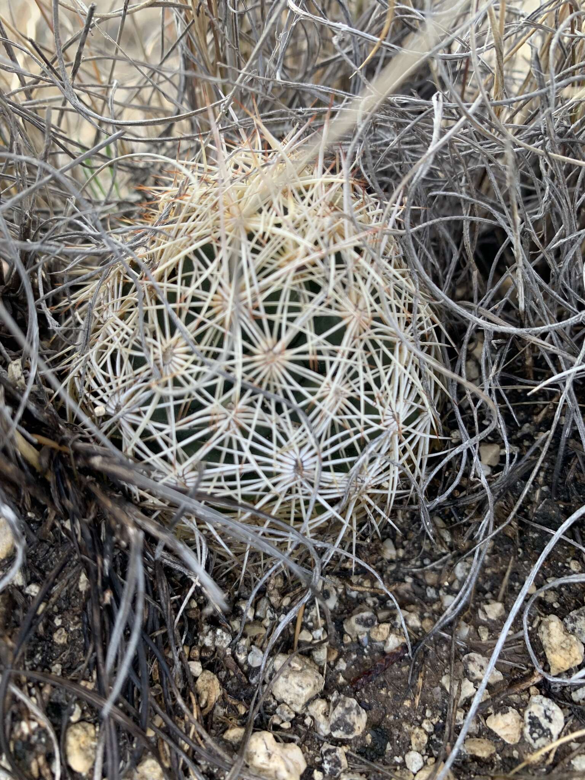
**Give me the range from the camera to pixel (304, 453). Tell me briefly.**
The range from the camera to pixel (304, 453) is 169 mm.

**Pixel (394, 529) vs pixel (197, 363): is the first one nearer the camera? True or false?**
False.

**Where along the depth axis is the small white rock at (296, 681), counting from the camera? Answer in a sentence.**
The small white rock at (296, 681) lies at roughly 177 mm from the camera.

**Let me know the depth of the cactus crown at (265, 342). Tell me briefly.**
The depth at the cactus crown at (265, 342) is 164 mm.

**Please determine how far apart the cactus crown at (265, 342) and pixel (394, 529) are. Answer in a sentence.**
The distance separating the cactus crown at (265, 342) and pixel (394, 529) is roughly 58 mm.

